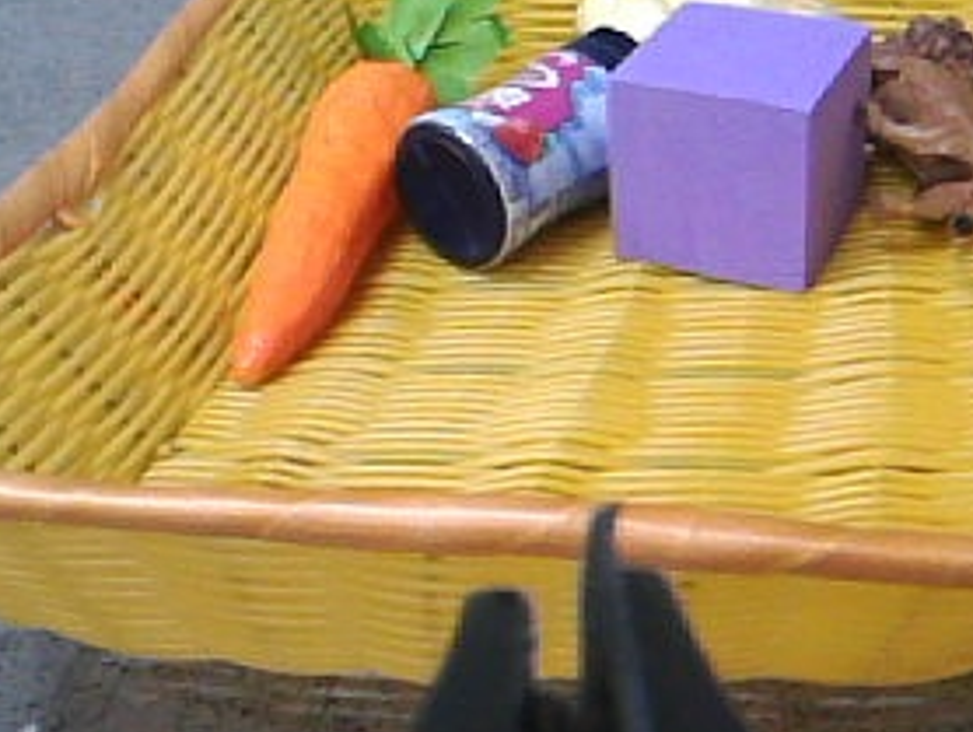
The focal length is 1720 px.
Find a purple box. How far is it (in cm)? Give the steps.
Pixel: (733, 138)
Edges: (731, 279), (744, 7)
Apparent size = √((744 - 731)² + (279 - 7)²) = 272 px
Actual size ≈ 8.1 cm
Distance from the camera = focal length · actual size / apparent size = 1720 · 8.1 / 272 = 51.2 cm
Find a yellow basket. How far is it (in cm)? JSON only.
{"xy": [586, 369], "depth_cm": 45.9}
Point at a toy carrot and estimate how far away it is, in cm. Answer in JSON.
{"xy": [330, 194], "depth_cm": 49.8}
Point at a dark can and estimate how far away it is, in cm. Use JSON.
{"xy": [505, 155], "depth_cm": 49.2}
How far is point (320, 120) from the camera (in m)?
0.52
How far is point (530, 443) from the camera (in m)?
0.43
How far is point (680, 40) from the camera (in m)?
0.50
